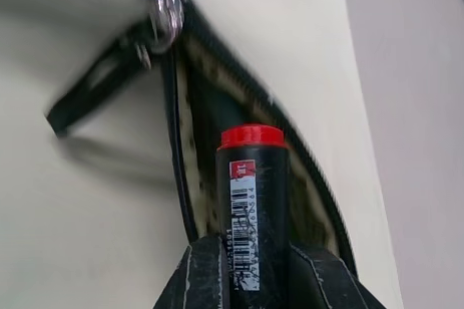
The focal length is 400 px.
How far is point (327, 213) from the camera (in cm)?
12.8
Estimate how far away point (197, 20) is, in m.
0.126
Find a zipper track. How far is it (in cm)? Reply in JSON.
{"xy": [194, 25], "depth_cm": 12.4}
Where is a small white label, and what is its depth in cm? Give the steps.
Location: (244, 235)
Edge pixels: (242, 161), (246, 290)
Size in the image = sqrt((246 - 242)**2 + (290 - 161)**2) = 129 px
Real size ~ 3.0 cm
Depth = focal length * real size / size in the image = 400 * 3.0 / 129 = 9.3 cm
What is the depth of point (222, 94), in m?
0.133
